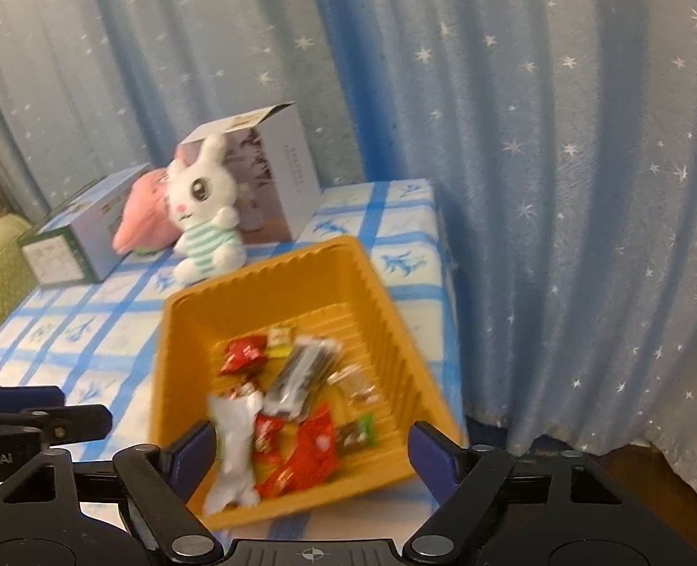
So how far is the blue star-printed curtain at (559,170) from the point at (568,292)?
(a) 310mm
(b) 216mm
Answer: (b)
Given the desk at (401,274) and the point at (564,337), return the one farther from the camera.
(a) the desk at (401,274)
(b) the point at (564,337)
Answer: (b)
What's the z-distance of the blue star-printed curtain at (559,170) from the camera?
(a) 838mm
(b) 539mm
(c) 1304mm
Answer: (b)
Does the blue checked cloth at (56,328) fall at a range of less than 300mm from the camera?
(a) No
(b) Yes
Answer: (a)
